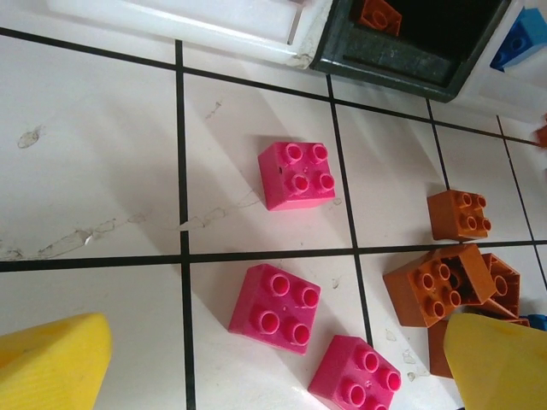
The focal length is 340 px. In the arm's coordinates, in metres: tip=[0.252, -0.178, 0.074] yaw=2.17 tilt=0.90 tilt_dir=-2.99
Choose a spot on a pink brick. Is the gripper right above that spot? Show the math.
Pink brick: at (354, 377)
Going straight down, the gripper lands at: (204, 326)
Error right in the image ≈ 0.065 m
Error up in the image ≈ -0.023 m
Image right, in the arm's axes = (cos(yaw), sin(yaw)) = (cos(2.17), sin(2.17)) = (-0.564, 0.826)
Image up, in the arm's axes = (-sin(yaw), cos(yaw)) = (-0.826, -0.564)
Move = error right × image right + error up × image up = 0.065 × (-0.564, 0.826) + (-0.023) × (-0.826, -0.564) = (-0.018, 0.067) m
Goal = tip + move = (0.252, -0.178) + (-0.018, 0.067) = (0.234, -0.111) m
Length of the move = √((-0.018)² + 0.067²) = 0.069 m
Lined up (within 0.02 m)? 0.069 ≥ 0.02, so no
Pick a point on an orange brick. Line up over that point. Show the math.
Orange brick: at (456, 215)
Going straight down, the gripper lands at: (204, 326)
Error right in the image ≈ 0.157 m
Error up in the image ≈ 0.067 m
Image right, in the arm's axes = (cos(yaw), sin(yaw)) = (cos(2.17), sin(2.17)) = (-0.564, 0.826)
Image up, in the arm's axes = (-sin(yaw), cos(yaw)) = (-0.826, -0.564)
Move = error right × image right + error up × image up = 0.157 × (-0.564, 0.826) + 0.067 × (-0.826, -0.564) = (-0.144, 0.092) m
Goal = tip + move = (0.252, -0.178) + (-0.144, 0.092) = (0.108, -0.086) m
Length of the move = √((-0.144)² + 0.092²) = 0.171 m
Lined up before the move (within 0.02 m)? 0.171 ≥ 0.02, so no
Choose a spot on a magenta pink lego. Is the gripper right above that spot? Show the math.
Magenta pink lego: at (276, 307)
Going straight down, the gripper lands at: (204, 326)
Error right in the image ≈ 0.024 m
Error up in the image ≈ 0.007 m
Image right, in the arm's axes = (cos(yaw), sin(yaw)) = (cos(2.17), sin(2.17)) = (-0.564, 0.826)
Image up, in the arm's axes = (-sin(yaw), cos(yaw)) = (-0.826, -0.564)
Move = error right × image right + error up × image up = 0.024 × (-0.564, 0.826) + 0.007 × (-0.826, -0.564) = (-0.019, 0.016) m
Goal = tip + move = (0.252, -0.178) + (-0.019, 0.016) = (0.233, -0.162) m
Length of the move = √((-0.019)² + 0.016²) = 0.025 m
Lined up (within 0.02 m)? 0.025 ≥ 0.02, so no
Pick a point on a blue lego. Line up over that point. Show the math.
Blue lego: at (525, 40)
Going straight down, the gripper lands at: (204, 326)
Error right in the image ≈ 0.221 m
Error up in the image ≈ 0.206 m
Image right, in the arm's axes = (cos(yaw), sin(yaw)) = (cos(2.17), sin(2.17)) = (-0.564, 0.826)
Image up, in the arm's axes = (-sin(yaw), cos(yaw)) = (-0.826, -0.564)
Move = error right × image right + error up × image up = 0.221 × (-0.564, 0.826) + 0.206 × (-0.826, -0.564) = (-0.295, 0.066) m
Goal = tip + move = (0.252, -0.178) + (-0.295, 0.066) = (-0.043, -0.112) m
Length of the move = √((-0.295)² + 0.066²) = 0.302 m
Lined up before the move (within 0.02 m)? 0.302 ≥ 0.02, so no
